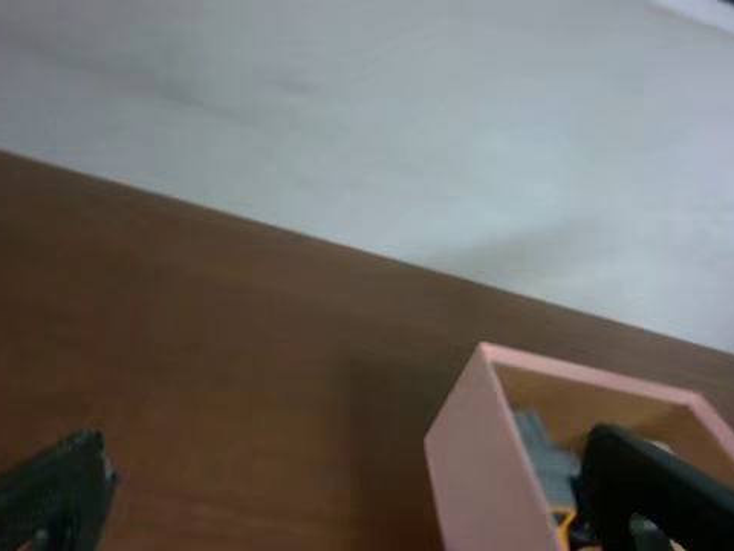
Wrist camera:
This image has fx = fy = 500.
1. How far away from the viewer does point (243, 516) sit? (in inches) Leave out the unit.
11.6
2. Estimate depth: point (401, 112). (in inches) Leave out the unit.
22.1
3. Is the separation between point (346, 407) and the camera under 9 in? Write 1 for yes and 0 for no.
0
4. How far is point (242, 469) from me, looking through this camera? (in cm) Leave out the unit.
32.1
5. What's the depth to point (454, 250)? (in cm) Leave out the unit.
65.3
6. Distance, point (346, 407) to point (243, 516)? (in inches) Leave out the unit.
5.0
